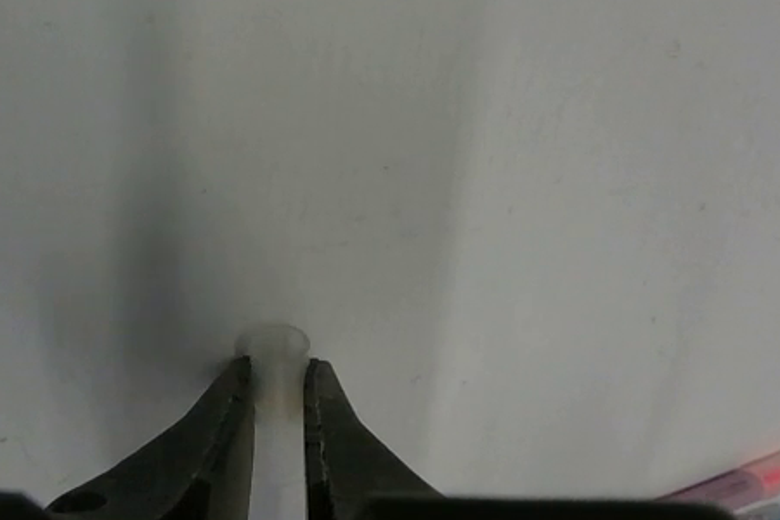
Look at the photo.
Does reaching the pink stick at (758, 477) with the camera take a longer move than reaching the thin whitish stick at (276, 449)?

yes

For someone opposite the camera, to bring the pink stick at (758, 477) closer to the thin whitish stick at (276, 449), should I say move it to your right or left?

right

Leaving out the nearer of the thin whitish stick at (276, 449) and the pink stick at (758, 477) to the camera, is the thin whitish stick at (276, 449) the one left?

no

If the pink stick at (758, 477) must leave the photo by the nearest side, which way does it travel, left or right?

right

